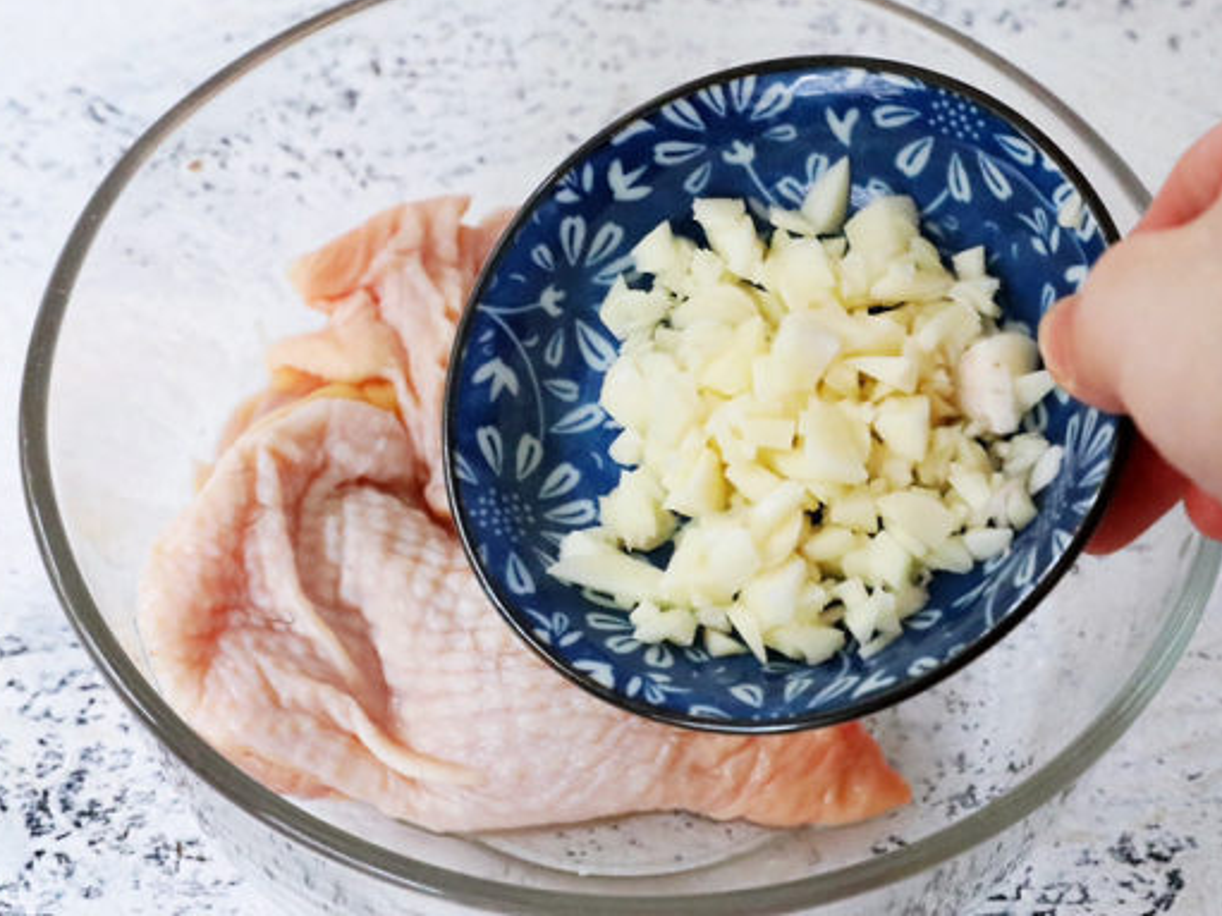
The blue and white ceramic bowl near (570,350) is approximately 4.3 inches in width.
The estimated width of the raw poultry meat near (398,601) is 4.2 inches.
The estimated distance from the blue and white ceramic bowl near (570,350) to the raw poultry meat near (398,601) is 2.1 inches.
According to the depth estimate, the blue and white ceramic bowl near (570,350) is 17.5 inches from the camera.
